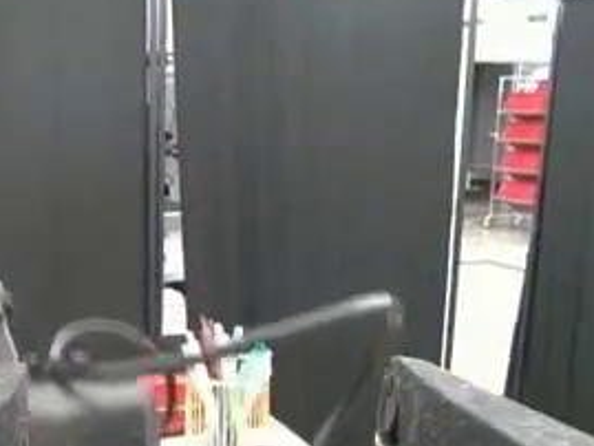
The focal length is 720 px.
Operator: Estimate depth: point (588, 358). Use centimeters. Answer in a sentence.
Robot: The distance between the lens and point (588, 358) is 291.5 centimeters.
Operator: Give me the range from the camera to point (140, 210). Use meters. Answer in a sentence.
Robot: Point (140, 210) appears at a camera distance of 1.722 meters.
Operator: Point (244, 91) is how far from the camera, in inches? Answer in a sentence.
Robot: Along the camera's viewing axis, point (244, 91) is 72.1 inches out.
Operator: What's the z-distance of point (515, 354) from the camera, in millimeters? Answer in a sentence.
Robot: In this image, the depth of point (515, 354) is roughly 3118 millimeters.
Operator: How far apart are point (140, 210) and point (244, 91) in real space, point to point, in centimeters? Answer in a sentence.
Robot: A straight line from point (140, 210) to point (244, 91) would be 39.9 centimeters long.
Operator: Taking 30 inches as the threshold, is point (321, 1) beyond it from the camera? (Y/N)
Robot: Y.
